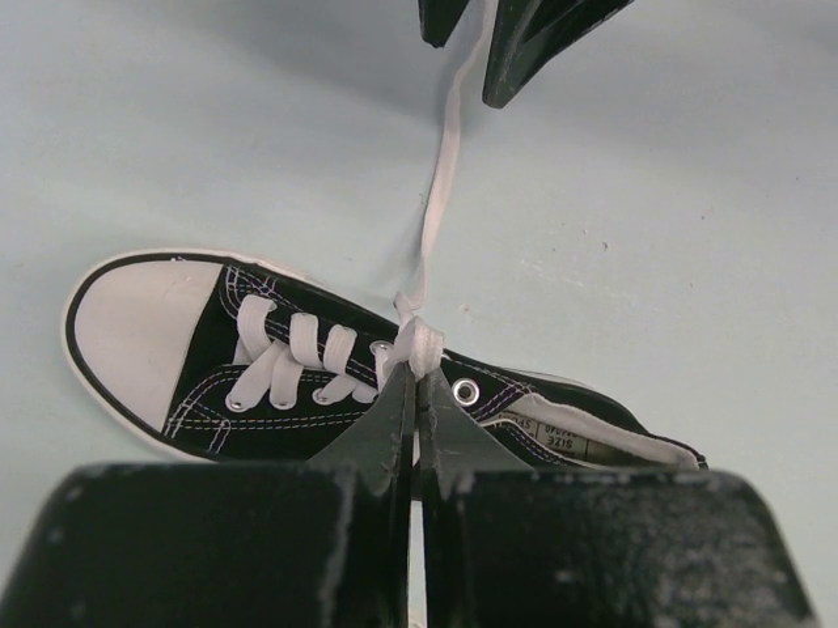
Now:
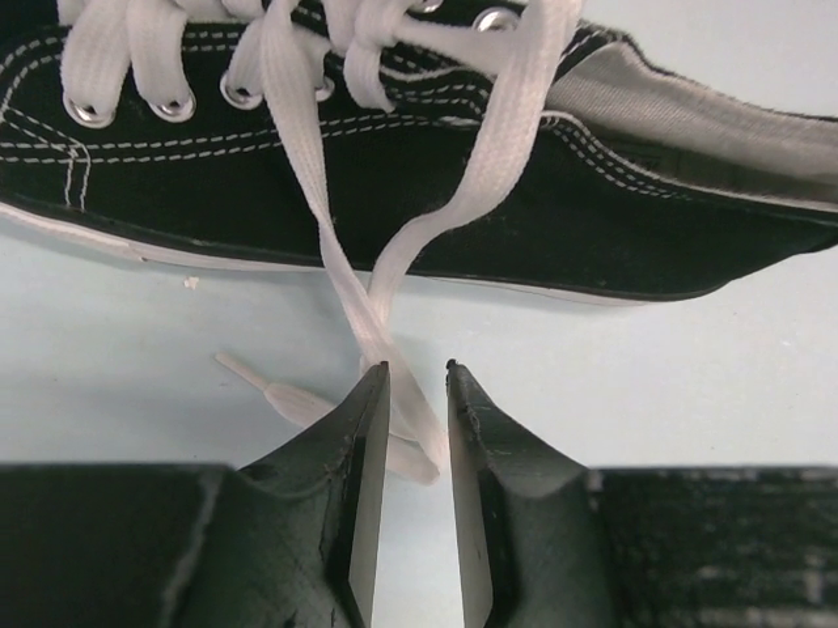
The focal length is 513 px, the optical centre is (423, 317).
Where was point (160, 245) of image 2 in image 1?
hidden
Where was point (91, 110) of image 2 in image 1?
[238, 404]
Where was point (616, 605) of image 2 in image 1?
on the gripper
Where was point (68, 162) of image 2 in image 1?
[218, 429]
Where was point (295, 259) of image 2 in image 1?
hidden
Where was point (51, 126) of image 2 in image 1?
[215, 411]
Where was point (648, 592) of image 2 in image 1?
on the gripper
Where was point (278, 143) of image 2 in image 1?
[339, 421]
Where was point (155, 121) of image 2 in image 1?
[273, 409]
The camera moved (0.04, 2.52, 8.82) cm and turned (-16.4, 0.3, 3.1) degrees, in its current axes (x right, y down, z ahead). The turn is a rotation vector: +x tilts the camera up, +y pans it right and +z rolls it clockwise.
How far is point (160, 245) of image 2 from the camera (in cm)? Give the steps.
In image 1: hidden, so can't triangulate
Depth by eye: about 13.1 cm
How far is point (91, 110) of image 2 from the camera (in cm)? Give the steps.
In image 1: (238, 404)
Lens distortion: small
Without the rotation = (238, 404) rotated by (16.4, -0.3, -3.1) degrees = (238, 266)
Parallax in y = 266 - 110 = 156 px
Pixels from centre = 266 - 317 = -51 px
Depth = (focal length * move down - pixels from centre * move ahead) / parallax = (513 * 2.52 - (-51) * 8.82) / 156 = (1292.76 - (-449.82)) / 156 = 1742.58 / 156 = 11.2 cm
